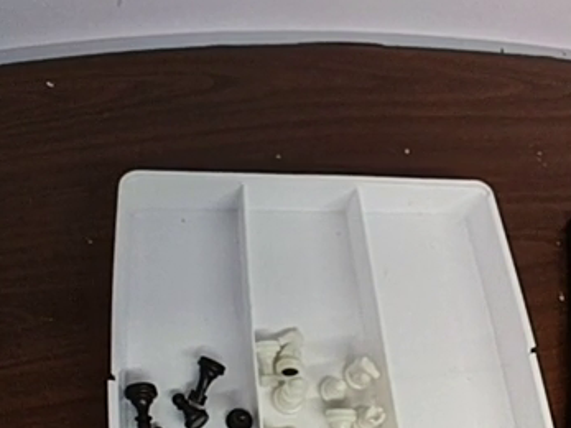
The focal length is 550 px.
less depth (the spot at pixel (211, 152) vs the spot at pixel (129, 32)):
the spot at pixel (211, 152)
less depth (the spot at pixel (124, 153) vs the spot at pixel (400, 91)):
the spot at pixel (124, 153)
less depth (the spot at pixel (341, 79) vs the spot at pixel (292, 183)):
the spot at pixel (292, 183)
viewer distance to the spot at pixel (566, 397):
14.2 inches
